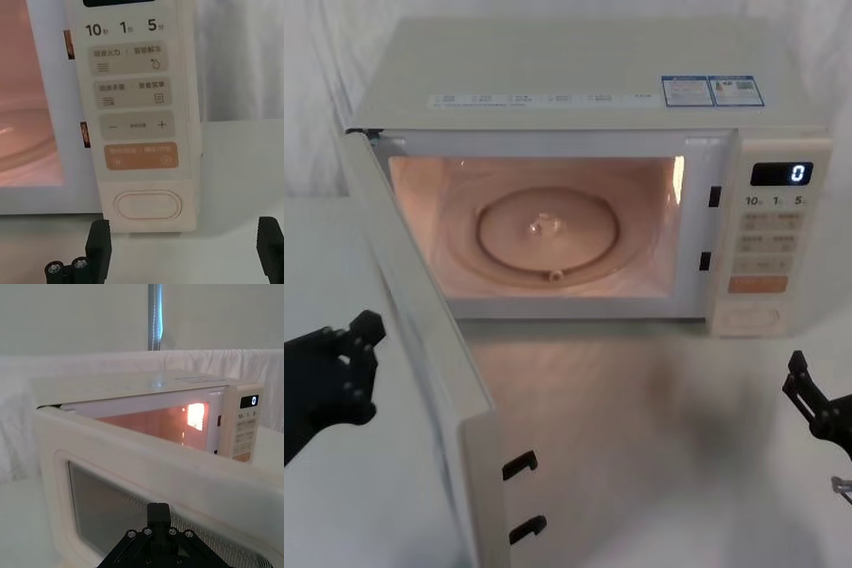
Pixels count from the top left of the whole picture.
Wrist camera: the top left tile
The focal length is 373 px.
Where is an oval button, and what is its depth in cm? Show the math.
Location: (146, 205)
Endpoints: (113, 206), (181, 204)
Size in pixels = sqrt((181 - 113)^2 + (206 - 204)^2) = 68 px
Physical size ≈ 5.8 cm
Distance from the camera = focal length * physical size / size in pixels = 373 * 5.8 / 68 = 31.8 cm
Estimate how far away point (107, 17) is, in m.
0.262
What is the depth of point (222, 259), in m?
0.304
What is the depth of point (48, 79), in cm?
28.4
